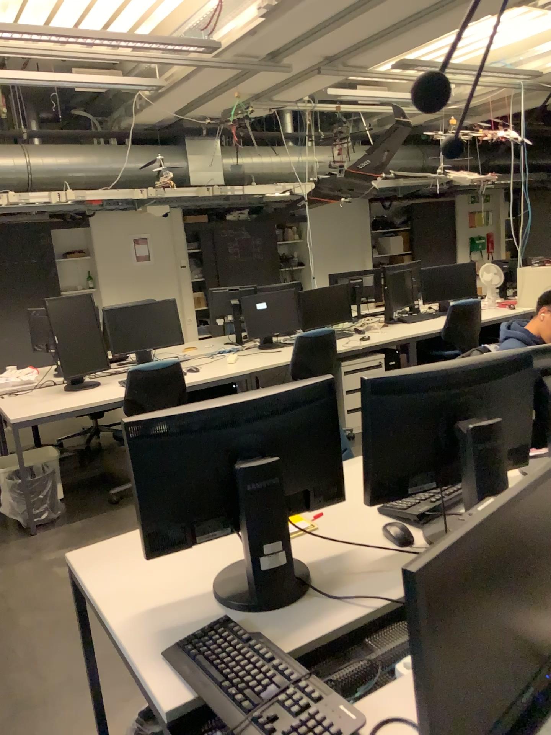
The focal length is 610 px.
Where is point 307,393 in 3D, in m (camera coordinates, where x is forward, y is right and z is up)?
(1.56, 0.08, -0.09)

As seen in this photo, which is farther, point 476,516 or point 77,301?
point 77,301

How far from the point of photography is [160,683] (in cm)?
123

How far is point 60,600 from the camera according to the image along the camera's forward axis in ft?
9.39

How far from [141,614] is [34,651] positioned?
1.40 meters

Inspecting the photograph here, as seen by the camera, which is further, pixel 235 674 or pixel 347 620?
pixel 347 620

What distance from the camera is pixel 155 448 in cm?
141

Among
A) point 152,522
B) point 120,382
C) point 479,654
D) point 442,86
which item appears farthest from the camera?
point 120,382

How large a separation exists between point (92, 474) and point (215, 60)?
118 inches

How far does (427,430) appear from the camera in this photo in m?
1.61

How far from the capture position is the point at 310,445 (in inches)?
61.9

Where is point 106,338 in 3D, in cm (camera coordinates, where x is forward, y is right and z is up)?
(444, -122, 15)

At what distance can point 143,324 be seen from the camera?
179 inches

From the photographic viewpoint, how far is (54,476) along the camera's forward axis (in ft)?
12.5

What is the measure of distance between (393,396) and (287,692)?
73cm

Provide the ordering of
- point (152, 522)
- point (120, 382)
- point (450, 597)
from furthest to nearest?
point (120, 382), point (152, 522), point (450, 597)

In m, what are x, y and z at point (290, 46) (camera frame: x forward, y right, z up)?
(3.88, 0.10, 1.99)

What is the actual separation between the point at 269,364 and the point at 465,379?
3.05 metres

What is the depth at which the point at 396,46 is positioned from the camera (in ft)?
13.6

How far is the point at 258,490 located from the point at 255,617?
11.2 inches

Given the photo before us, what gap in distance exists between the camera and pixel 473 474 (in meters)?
1.62

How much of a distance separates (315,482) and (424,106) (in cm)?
104

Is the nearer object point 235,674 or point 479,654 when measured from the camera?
point 479,654
